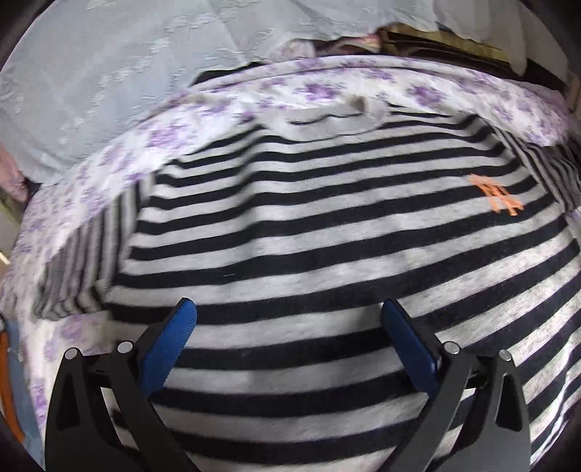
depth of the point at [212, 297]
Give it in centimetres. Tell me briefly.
The camera is 13.0 cm from the point at [212, 297].
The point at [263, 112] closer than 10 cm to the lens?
No
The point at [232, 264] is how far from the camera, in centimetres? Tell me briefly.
Looks like 14.3 cm.
